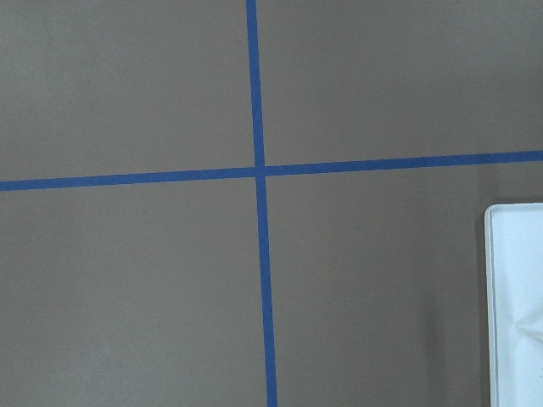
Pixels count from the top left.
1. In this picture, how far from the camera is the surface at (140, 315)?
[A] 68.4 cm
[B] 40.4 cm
B
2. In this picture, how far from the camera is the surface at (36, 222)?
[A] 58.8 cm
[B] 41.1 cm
B
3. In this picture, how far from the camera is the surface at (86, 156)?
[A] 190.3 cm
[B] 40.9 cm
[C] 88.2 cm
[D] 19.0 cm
B
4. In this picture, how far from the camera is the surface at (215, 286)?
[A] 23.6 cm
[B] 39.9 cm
B
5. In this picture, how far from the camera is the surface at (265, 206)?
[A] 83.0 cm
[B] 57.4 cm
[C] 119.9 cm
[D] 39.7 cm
D
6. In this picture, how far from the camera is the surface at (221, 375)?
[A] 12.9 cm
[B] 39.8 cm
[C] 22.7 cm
B
